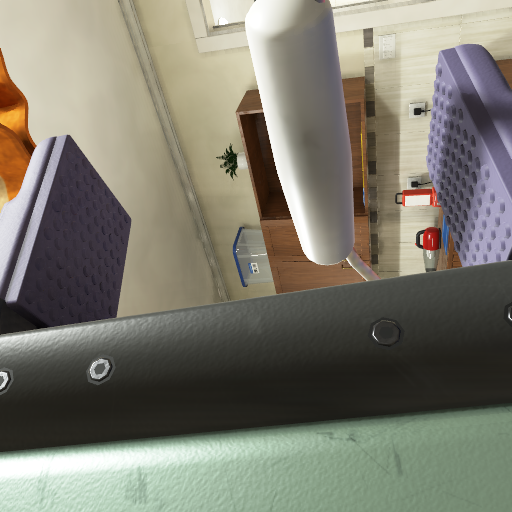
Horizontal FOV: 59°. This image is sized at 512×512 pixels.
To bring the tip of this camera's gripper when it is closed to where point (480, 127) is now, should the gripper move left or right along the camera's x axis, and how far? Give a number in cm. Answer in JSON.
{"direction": "right", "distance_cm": 4.4}

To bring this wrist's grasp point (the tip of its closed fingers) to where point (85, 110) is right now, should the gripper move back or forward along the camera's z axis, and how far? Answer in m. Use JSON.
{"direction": "forward", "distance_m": 2.008}

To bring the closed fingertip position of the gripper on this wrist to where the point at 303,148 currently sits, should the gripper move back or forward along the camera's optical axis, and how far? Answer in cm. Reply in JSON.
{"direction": "back", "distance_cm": 2.0}

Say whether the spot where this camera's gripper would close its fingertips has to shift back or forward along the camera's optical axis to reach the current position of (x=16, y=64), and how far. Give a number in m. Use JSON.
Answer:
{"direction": "forward", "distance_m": 1.605}

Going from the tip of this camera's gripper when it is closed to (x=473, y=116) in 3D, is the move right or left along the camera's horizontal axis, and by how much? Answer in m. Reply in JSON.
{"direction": "right", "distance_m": 0.043}

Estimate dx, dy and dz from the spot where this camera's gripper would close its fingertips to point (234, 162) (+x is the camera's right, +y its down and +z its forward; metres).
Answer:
(-0.133, -0.547, 2.652)

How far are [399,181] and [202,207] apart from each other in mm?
1390

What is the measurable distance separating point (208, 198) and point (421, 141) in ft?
4.830

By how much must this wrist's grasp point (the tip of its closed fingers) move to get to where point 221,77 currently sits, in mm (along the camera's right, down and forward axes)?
(-203, -1018, 2516)

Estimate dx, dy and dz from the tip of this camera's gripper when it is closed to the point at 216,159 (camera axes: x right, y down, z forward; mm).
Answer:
(-266, -618, 2896)

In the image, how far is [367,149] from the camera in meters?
2.769

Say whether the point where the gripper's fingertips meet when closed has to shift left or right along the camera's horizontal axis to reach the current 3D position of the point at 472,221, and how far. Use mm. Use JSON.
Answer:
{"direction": "right", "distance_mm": 47}

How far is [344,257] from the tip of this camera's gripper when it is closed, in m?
0.048

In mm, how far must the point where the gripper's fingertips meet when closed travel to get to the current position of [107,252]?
53

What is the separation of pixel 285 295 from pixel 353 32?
8.574 feet

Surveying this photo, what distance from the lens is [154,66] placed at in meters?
2.677

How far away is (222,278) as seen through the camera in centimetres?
377.4

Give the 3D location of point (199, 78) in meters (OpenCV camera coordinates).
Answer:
(-0.335, -1.053, 2.673)

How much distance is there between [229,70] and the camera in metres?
2.607

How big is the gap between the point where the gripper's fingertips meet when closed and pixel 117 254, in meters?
0.053
